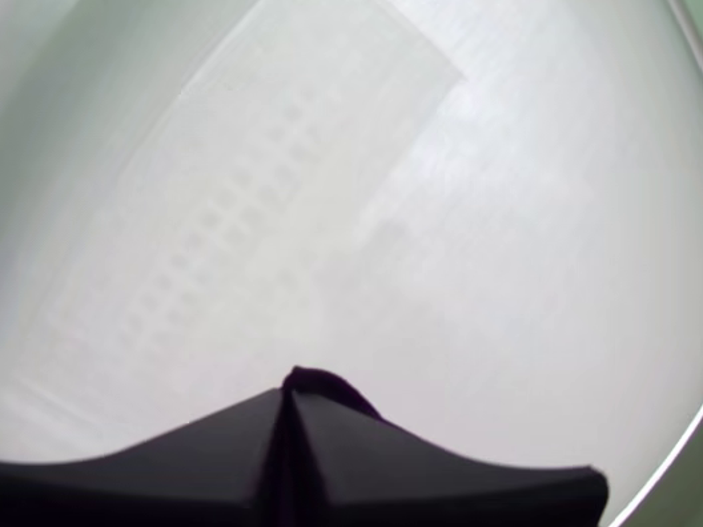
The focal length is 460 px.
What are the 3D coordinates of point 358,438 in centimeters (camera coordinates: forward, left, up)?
(6.7, -0.2, -2.7)

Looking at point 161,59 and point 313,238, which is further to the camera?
point 313,238

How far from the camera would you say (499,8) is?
0.431m

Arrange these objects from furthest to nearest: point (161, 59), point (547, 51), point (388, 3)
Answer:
point (547, 51), point (388, 3), point (161, 59)

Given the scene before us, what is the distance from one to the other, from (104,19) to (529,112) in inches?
17.40

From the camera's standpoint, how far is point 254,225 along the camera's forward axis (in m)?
0.412

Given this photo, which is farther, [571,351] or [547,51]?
[571,351]

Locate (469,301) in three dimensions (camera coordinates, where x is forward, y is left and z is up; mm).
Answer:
(514, -136, -42)

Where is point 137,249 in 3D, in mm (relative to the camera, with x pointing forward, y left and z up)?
(381, 191, 14)

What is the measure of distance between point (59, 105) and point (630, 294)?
77.4 centimetres

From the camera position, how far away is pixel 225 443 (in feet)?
0.208

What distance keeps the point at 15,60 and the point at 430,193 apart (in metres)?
0.419

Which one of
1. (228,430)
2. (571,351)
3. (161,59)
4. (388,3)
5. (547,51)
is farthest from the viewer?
(571,351)

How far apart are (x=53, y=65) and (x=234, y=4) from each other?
16.8cm

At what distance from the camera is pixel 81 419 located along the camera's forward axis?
40.6 centimetres

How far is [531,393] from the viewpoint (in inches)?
23.64

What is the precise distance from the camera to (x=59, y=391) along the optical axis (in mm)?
389

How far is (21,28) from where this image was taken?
286mm

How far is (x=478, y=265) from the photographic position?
50.4 centimetres

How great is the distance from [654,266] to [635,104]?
26.1cm

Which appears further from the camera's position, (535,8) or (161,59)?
(535,8)

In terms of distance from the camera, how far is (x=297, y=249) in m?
0.432

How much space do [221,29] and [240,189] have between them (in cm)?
14.6
